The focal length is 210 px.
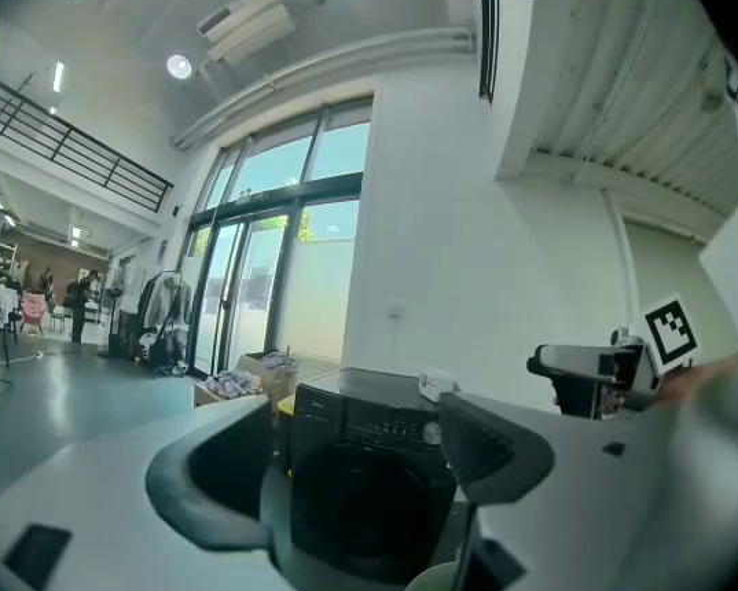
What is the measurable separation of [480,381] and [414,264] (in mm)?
916

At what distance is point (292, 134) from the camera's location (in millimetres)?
2734

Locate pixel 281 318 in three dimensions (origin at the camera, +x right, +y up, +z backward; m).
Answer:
(-0.923, -0.241, -2.063)

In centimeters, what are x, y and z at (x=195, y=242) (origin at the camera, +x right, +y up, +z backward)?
(-298.9, 92.1, -287.1)

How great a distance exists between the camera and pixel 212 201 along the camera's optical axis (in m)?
2.991

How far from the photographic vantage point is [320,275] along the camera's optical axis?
2001 mm

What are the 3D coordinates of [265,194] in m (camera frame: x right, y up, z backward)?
(-1.326, 1.316, -2.345)

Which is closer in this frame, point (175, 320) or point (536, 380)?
point (536, 380)

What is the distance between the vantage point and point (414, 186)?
5.165ft

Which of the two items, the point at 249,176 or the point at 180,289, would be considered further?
the point at 249,176

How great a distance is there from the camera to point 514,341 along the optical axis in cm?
119.8

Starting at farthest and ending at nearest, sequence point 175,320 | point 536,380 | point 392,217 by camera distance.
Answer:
point 175,320 → point 392,217 → point 536,380

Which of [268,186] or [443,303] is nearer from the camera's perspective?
[443,303]

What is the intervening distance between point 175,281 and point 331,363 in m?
2.489

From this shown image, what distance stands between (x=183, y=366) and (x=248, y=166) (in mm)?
3344

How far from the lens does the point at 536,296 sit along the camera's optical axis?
1197mm

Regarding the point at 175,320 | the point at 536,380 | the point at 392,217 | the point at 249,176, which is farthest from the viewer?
the point at 249,176

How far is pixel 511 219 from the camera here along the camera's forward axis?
4.324 feet

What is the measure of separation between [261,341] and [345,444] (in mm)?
1913

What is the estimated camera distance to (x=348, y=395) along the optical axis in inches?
24.45

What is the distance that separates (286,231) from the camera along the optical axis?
2.199 m

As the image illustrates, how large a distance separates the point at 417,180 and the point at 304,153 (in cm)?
190.2

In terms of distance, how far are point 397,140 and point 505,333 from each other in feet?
6.225
